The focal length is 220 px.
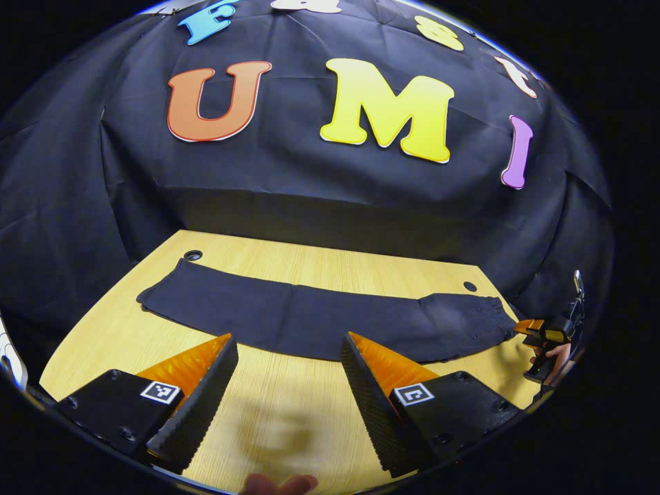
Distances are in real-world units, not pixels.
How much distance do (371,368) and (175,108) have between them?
0.722 metres

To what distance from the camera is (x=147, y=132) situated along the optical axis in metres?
0.386

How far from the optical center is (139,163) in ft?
1.416

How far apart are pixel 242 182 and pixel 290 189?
0.130 metres

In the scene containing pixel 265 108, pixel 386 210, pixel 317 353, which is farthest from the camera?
pixel 386 210

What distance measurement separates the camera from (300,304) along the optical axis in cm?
42.1

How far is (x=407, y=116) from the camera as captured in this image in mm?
426

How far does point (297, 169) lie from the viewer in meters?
0.510

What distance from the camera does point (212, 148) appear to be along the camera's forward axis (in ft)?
1.502

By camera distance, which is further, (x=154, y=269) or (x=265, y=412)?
(x=154, y=269)

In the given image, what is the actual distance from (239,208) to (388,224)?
0.421 metres

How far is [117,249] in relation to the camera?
50.7 centimetres

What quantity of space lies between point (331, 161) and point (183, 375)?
532mm

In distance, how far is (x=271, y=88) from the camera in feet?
1.282

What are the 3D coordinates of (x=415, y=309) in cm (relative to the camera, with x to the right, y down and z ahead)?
(19.6, 15.3, 45.3)

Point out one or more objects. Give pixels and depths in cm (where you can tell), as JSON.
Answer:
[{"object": "waist", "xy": [478, 323]}, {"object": "cuffs", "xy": [161, 295], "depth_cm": 34.2}, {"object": "wooden table", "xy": [284, 419]}, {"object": "jeans", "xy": [326, 323], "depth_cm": 38.5}]

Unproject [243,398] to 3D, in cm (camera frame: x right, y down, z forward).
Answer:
(-10.8, 23.8, 21.8)

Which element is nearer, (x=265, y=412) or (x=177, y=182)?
(x=265, y=412)
